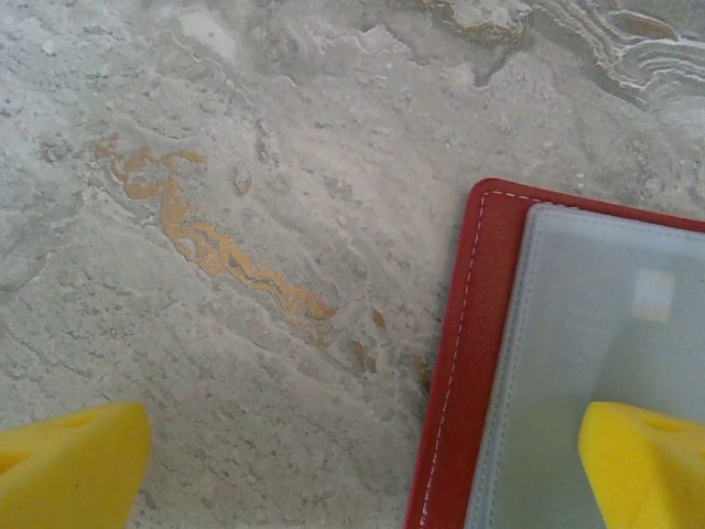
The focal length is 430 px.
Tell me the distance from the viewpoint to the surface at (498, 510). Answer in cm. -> It's about 10.0cm away.
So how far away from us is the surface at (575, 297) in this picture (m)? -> The surface at (575, 297) sits about 0.101m away.
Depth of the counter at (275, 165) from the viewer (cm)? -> Roughly 10.5cm from the viewpoint.
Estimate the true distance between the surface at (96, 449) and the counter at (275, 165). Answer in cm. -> Looks like 6.9cm.
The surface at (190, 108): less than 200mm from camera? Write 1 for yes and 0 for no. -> 1
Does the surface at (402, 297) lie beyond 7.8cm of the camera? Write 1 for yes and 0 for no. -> 1
